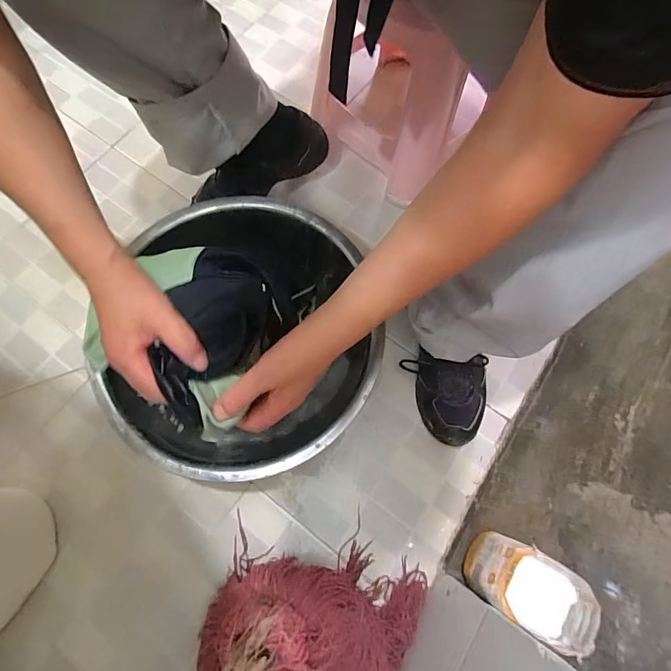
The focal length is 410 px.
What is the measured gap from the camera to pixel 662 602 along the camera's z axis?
58.5 cm

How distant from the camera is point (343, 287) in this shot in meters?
0.39

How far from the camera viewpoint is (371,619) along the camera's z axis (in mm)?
510

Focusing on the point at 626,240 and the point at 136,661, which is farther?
the point at 136,661

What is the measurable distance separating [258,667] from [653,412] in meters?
0.64

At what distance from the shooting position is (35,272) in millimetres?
680

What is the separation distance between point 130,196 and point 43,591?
2.018ft

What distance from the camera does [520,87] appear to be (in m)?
0.26

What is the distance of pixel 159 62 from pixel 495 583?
684 millimetres

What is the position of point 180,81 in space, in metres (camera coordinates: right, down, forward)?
(-0.181, -0.295, 0.456)

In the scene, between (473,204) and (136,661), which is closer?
(473,204)

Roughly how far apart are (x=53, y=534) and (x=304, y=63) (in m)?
0.96

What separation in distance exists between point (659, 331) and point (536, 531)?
0.39 metres

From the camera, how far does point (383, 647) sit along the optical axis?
0.50 meters

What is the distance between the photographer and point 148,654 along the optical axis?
538 mm

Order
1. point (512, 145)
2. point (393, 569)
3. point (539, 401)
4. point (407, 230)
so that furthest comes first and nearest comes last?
1. point (539, 401)
2. point (393, 569)
3. point (407, 230)
4. point (512, 145)

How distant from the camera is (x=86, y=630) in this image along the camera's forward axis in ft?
1.77

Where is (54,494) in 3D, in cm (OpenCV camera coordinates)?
(-39.4, 22.0, 57.5)

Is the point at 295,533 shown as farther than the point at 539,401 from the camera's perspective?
No

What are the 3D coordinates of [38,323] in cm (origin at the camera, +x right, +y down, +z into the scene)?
(-48.4, -2.1, 65.3)

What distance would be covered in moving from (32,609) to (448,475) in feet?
1.90

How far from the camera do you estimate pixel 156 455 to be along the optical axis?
49.0 cm

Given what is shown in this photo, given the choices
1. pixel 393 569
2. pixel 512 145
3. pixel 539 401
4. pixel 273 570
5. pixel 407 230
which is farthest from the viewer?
pixel 539 401
